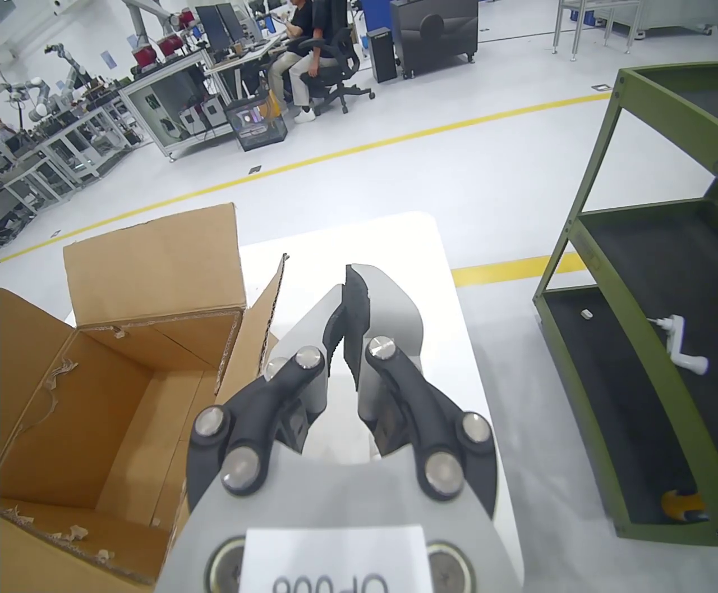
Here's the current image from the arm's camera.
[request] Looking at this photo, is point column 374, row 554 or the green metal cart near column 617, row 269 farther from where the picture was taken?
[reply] green metal cart near column 617, row 269
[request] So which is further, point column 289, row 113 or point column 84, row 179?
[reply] point column 84, row 179
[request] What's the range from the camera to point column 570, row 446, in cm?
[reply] 73
